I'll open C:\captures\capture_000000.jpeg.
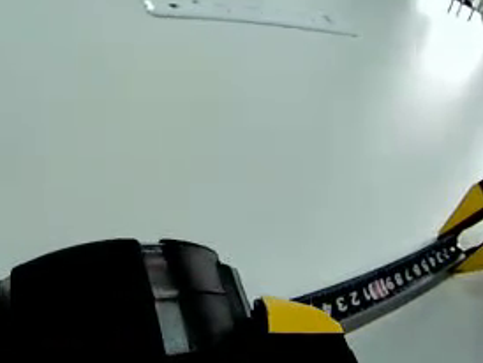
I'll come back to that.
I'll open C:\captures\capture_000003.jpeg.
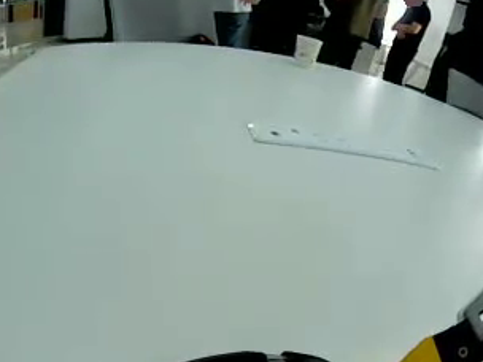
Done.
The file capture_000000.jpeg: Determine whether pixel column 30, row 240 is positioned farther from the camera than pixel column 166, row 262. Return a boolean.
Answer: true
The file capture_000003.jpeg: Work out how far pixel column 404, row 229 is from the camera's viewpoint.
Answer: 0.318 m
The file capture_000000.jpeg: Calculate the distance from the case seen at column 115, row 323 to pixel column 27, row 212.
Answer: 0.140 m
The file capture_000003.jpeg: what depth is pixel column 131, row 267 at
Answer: 0.219 m
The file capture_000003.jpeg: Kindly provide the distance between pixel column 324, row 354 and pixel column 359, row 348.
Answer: 0.027 m
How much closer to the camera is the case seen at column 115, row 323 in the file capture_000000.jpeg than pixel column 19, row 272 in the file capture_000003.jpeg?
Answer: 0.123 m
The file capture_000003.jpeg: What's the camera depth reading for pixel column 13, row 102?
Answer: 0.470 m
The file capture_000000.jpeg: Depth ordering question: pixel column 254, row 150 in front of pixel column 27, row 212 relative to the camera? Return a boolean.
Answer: false
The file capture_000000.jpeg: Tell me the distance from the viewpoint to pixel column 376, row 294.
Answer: 0.209 m
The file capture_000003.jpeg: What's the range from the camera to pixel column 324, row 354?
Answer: 0.182 m
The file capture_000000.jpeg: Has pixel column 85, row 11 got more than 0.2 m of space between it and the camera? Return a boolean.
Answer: true
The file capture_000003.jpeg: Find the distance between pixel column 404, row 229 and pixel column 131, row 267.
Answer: 0.267 m
